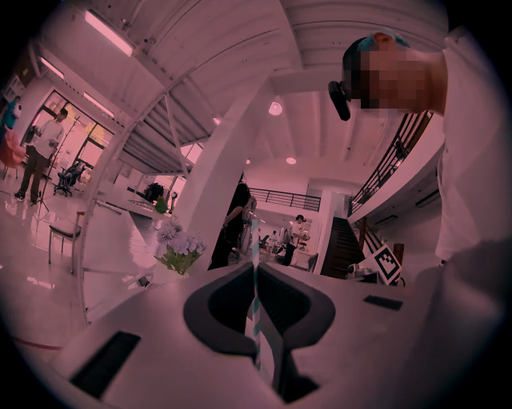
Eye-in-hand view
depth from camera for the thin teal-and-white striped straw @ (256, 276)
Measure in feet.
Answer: 0.3 ft or so.
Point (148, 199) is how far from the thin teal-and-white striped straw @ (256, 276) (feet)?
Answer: 17.0 ft
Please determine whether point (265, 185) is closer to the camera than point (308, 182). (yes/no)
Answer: No
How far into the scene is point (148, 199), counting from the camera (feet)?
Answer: Estimated at 11.6 ft.
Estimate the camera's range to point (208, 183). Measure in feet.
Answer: Roughly 2.0 ft.
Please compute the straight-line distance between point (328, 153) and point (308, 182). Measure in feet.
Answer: 6.2 ft
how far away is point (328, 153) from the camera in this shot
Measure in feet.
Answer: Looks like 17.7 ft.
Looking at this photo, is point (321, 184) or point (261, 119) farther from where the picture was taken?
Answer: Point (321, 184), it's more distant.
